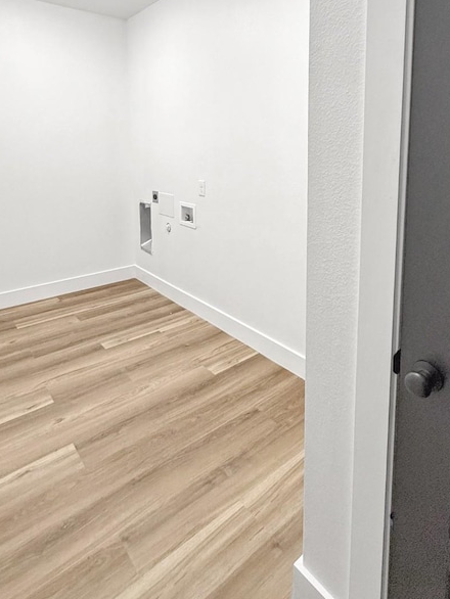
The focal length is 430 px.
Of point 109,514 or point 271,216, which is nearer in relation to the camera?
point 109,514

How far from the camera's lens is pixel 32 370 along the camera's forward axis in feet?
9.38

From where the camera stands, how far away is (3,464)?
82.0 inches

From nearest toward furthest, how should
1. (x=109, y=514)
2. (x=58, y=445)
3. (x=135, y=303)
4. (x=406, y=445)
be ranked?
1. (x=406, y=445)
2. (x=109, y=514)
3. (x=58, y=445)
4. (x=135, y=303)

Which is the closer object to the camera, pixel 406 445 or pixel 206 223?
pixel 406 445

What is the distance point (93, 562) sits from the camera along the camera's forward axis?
1600 mm

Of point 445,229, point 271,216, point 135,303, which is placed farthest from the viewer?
point 135,303

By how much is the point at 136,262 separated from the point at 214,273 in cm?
149

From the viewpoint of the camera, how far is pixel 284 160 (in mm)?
2453

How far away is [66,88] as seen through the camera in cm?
370

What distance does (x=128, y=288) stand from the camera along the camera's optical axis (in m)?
4.29

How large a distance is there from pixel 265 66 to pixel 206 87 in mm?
676

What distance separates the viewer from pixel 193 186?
3.33 meters

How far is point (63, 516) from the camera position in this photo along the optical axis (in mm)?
1790

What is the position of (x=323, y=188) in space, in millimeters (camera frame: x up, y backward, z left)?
(266, -994, -235)

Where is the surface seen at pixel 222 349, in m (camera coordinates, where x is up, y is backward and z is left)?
(-0.33, -3.05, 0.01)

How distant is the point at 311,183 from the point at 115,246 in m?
3.64

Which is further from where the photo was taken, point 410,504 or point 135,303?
point 135,303

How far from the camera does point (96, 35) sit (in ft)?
12.2

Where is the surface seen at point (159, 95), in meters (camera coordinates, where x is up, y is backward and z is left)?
(1.76, -3.55, 0.57)

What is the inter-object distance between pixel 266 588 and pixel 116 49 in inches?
166

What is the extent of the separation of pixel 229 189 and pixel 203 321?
3.63 feet

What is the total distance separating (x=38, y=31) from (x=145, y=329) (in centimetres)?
264
